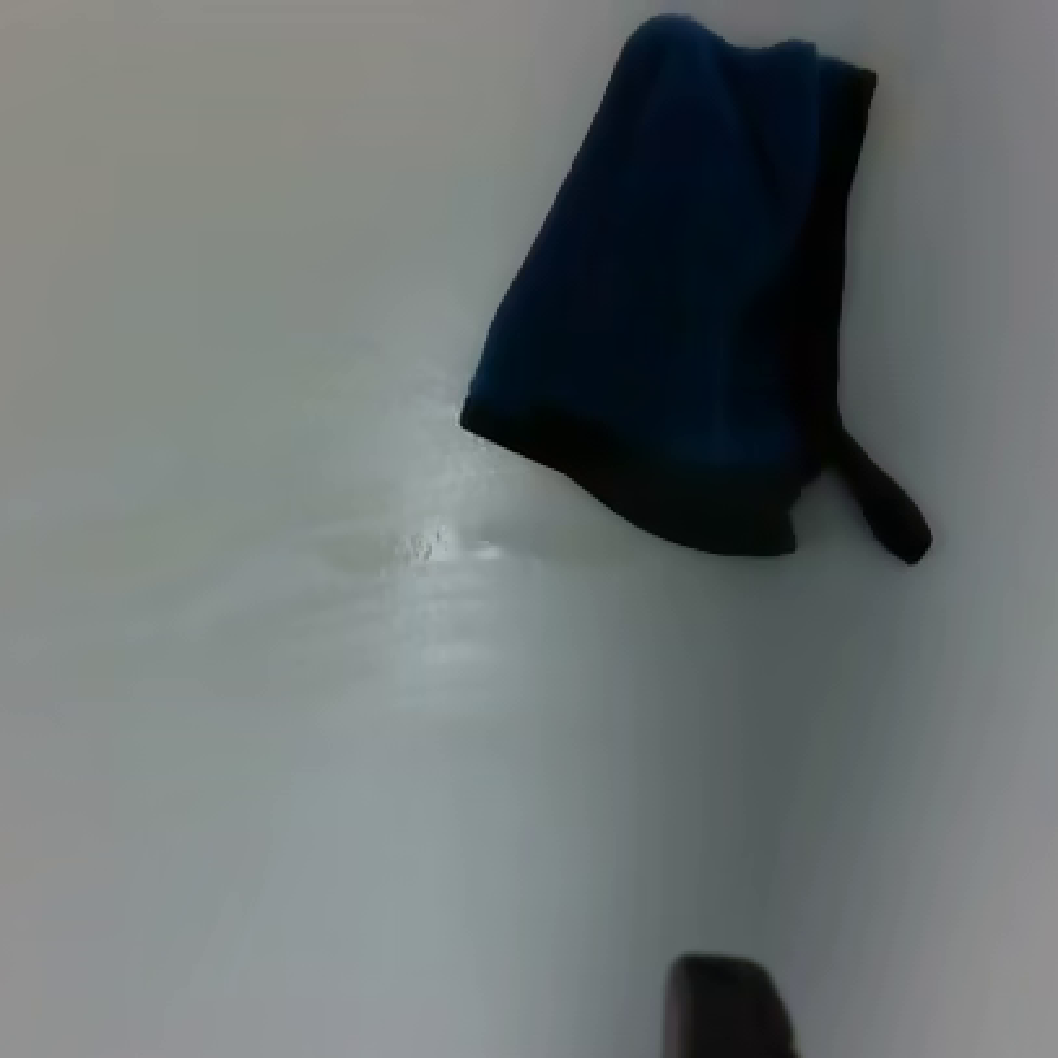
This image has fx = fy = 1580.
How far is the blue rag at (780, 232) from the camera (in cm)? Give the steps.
Physical span ≈ 12.9 cm
Edge pixels: (675, 538), (839, 64)
Span in the image = √((839 − 675)² + (538 − 64)²) = 502 px
Distance = focal length × physical span ÷ span in the image = 1580 × 12.9 ÷ 502 = 40.6 cm
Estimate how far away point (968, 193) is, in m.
0.422
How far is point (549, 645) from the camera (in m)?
0.446
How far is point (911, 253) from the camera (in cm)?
42.5
